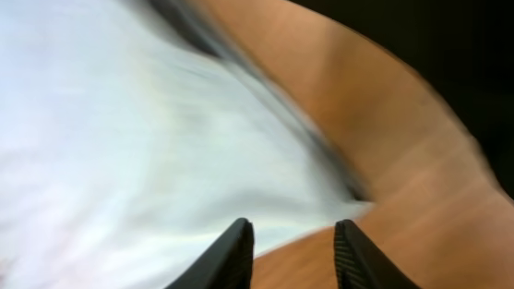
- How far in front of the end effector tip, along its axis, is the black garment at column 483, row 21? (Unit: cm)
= 3.9
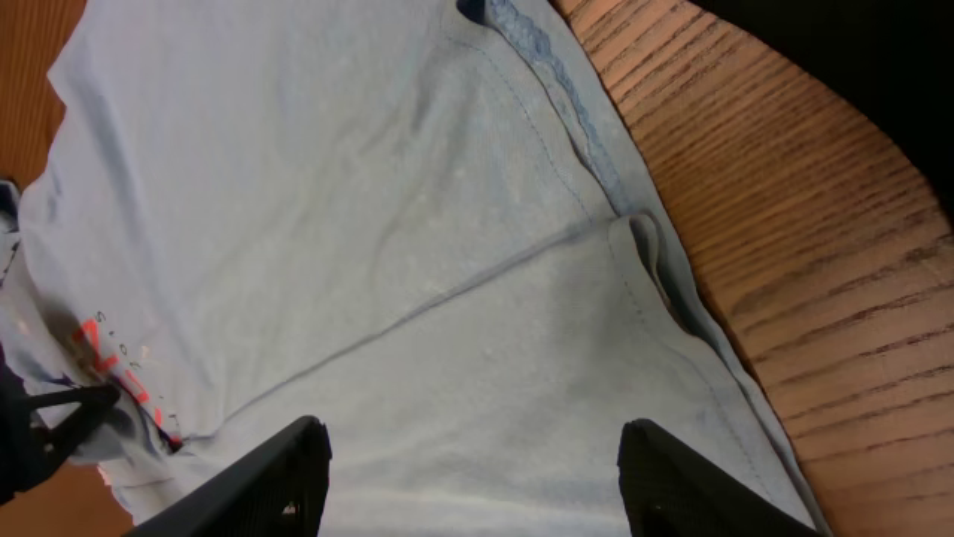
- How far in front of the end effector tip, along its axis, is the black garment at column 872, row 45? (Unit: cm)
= 5.3
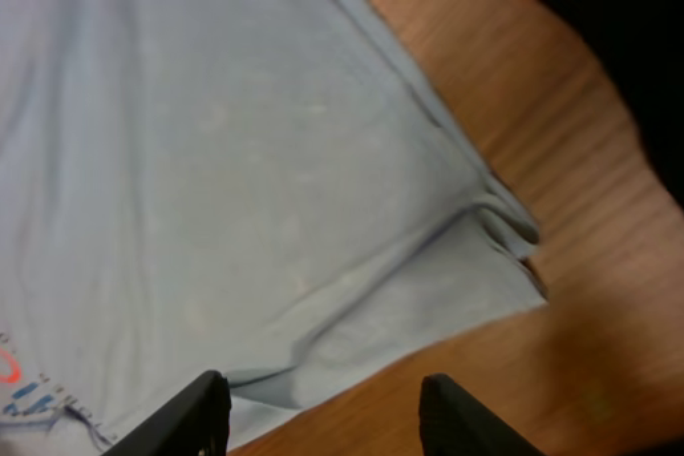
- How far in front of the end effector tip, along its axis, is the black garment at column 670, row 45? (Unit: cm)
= 10.2
